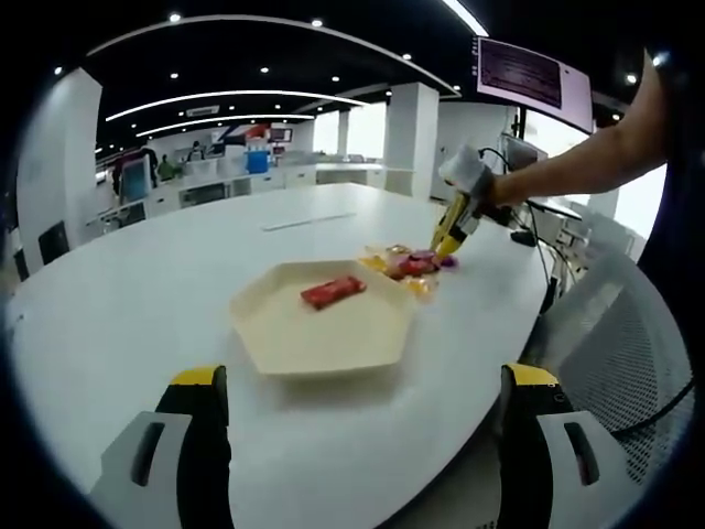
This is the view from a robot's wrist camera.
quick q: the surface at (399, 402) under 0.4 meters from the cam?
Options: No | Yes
Yes
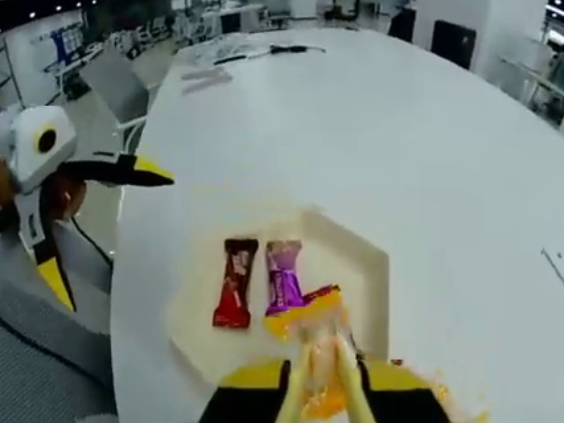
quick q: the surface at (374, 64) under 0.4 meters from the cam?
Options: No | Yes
No
